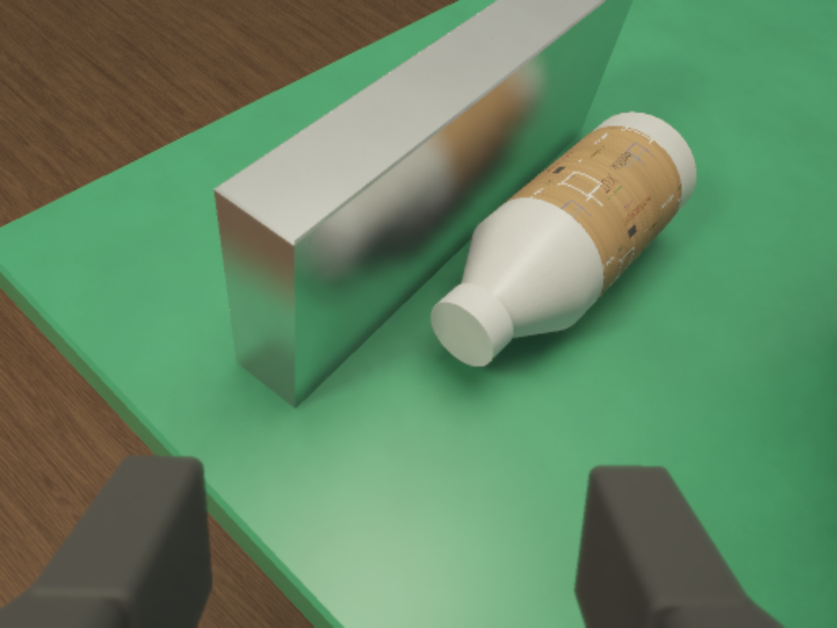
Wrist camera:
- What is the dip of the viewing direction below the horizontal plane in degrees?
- 53°
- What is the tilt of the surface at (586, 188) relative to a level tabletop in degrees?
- 1°
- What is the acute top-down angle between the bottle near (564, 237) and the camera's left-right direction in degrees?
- 49°
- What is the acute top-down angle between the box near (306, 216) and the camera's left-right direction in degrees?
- 53°
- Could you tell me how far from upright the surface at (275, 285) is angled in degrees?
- 0°
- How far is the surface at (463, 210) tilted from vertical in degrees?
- 0°
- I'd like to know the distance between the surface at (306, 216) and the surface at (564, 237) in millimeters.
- 110mm
